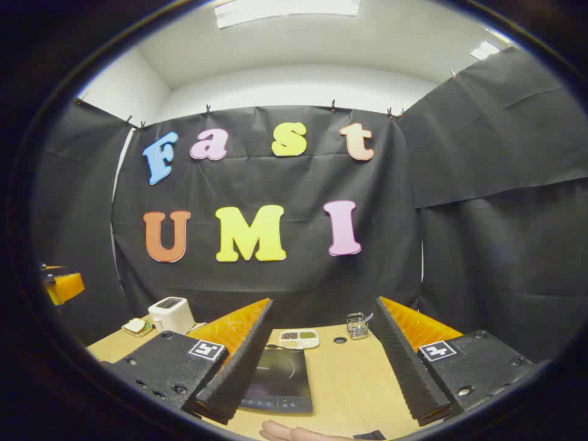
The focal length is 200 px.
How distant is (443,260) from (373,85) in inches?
72.79

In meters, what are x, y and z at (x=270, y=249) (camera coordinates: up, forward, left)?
(-0.164, 0.972, 0.120)

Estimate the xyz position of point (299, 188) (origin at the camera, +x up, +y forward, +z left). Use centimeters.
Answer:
(19.0, 103.4, -2.5)

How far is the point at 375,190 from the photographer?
99.0 centimetres

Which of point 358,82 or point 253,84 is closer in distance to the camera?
point 253,84

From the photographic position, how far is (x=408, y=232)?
3.018 feet

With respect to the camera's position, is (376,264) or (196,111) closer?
(376,264)

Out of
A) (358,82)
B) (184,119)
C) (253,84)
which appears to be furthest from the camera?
(358,82)

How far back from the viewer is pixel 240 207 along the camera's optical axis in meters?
1.011

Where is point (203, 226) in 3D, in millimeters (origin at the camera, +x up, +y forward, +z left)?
(-35, 973, 486)

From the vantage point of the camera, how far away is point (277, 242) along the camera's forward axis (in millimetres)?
978

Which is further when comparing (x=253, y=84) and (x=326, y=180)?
(x=253, y=84)

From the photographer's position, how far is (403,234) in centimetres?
92.7

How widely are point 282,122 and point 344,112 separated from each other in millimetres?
447

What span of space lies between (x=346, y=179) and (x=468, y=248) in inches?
29.18

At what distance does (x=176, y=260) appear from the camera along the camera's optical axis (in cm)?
90.9

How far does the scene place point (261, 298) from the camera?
36.10 inches

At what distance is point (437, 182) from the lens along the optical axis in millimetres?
755

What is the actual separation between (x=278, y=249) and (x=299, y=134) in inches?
30.49

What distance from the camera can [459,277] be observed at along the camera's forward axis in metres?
0.593

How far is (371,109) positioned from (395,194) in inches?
31.95

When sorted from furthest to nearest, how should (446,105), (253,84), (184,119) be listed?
1. (253,84)
2. (184,119)
3. (446,105)

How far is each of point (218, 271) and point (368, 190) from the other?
0.922 meters
